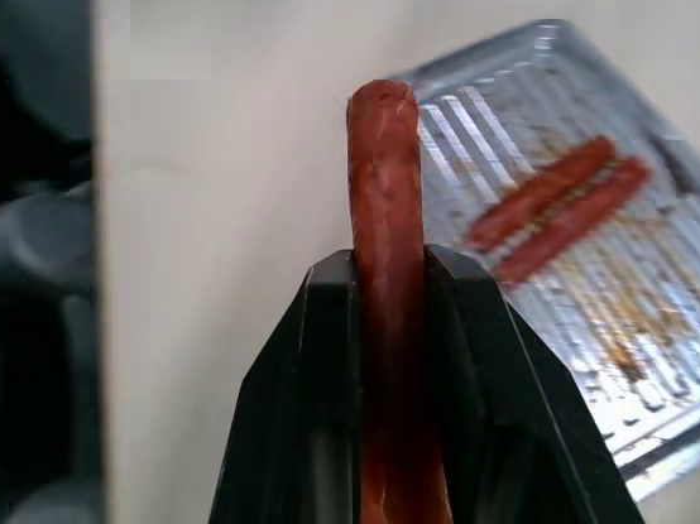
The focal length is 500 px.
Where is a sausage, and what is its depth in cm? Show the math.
Pixel: (508, 215)
Edges: (467, 245), (610, 141)
Span in the image = √((610 − 467)² + (245 − 141)²) = 177 px
Real span ≈ 9.2 cm
Depth = focal length × real span / span in the image = 500 × 9.2 / 177 = 26.0 cm
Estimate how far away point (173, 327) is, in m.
0.252
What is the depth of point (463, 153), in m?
0.268
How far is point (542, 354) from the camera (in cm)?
6.5
